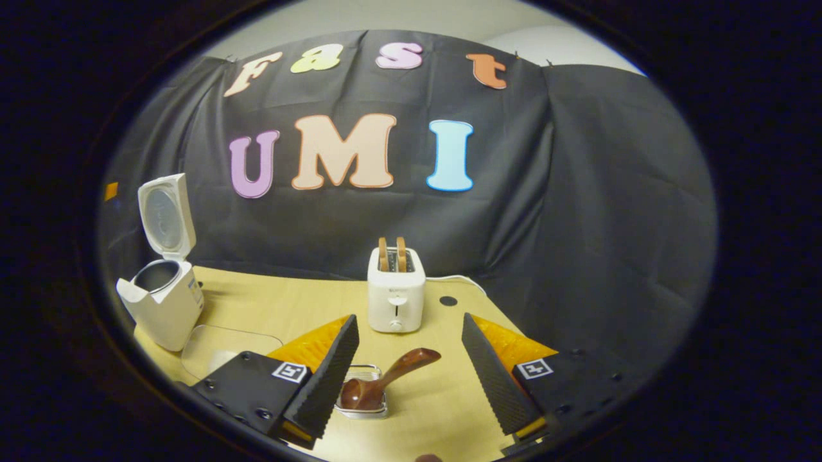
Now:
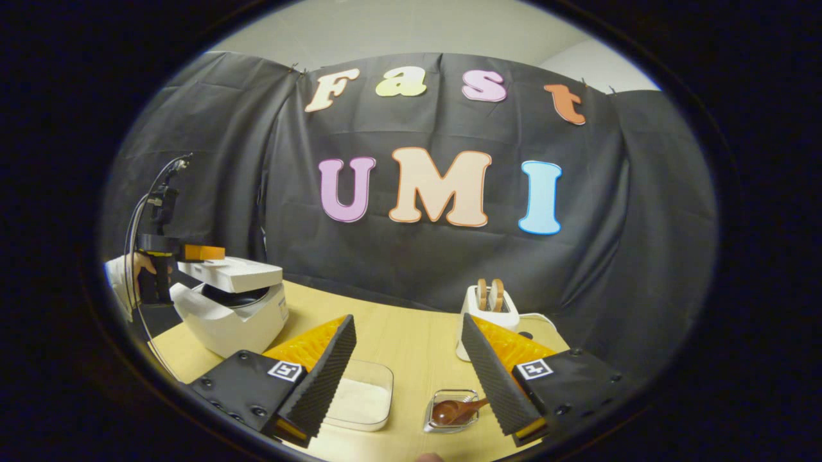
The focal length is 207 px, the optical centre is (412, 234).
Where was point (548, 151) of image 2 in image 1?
[460, 111]
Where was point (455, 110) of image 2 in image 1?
[364, 78]
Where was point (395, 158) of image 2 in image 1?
[298, 127]
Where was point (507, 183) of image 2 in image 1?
[414, 143]
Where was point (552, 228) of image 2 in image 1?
[464, 184]
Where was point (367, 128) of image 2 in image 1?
[276, 103]
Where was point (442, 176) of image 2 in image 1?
[343, 139]
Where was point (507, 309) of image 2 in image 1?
[412, 268]
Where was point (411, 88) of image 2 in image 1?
[324, 62]
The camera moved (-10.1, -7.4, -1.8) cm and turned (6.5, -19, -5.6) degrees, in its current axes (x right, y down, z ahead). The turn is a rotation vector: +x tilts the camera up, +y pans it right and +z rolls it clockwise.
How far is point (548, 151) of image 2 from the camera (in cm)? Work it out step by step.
In image 1: (460, 111)
Lens distortion: too large to triangulate
Estimated depth ≈ 68.1 cm
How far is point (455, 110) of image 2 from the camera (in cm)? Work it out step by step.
In image 1: (364, 78)
Lens distortion: too large to triangulate
Estimated depth ≈ 75.0 cm
